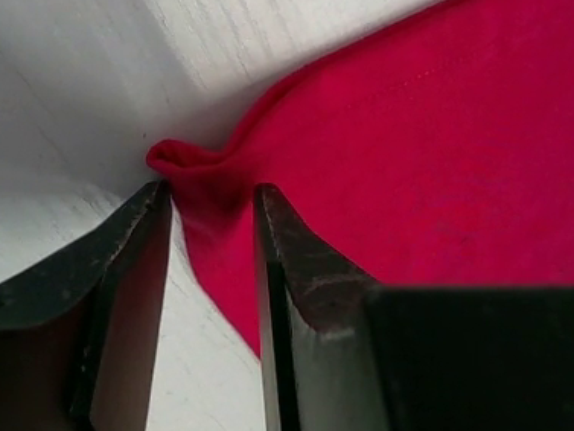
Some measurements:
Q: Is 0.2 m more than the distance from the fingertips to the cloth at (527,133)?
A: yes
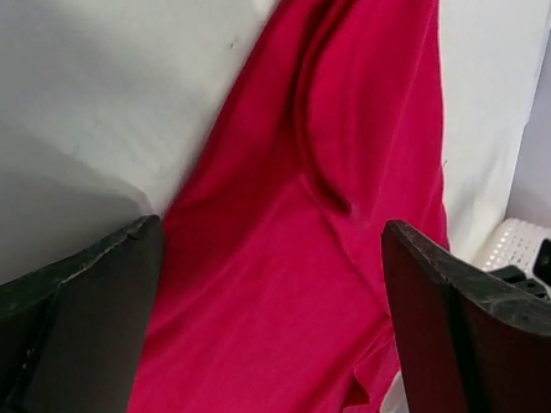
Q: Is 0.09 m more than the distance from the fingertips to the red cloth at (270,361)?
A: no
